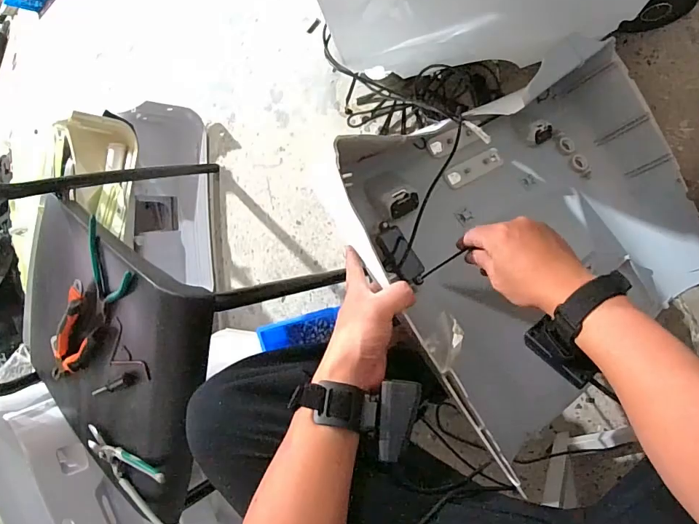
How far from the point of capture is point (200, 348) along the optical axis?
0.474m

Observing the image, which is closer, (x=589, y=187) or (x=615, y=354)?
(x=615, y=354)

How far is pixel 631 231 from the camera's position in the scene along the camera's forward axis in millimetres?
586

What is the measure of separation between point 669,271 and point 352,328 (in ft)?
1.703

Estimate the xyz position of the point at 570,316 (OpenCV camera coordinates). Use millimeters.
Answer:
(166, 42, 309)

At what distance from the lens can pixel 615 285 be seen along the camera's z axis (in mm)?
302

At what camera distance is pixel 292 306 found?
3.061 feet

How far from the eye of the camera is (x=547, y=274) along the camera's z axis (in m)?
0.335

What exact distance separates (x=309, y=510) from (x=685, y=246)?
2.038 ft

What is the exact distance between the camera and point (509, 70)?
0.680m

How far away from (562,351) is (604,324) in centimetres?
5.3

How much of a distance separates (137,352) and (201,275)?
1.817ft

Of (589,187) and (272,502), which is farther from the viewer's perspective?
(589,187)

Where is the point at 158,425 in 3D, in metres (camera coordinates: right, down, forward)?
(-0.245, 0.194, 0.494)

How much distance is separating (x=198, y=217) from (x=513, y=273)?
84.9 centimetres

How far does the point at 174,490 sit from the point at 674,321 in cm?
78.6

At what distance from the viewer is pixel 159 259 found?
103.2 cm

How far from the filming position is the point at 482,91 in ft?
2.244

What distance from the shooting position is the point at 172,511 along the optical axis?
1.735 ft

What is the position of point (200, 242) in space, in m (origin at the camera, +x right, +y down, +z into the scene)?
(-0.360, -0.046, 1.040)
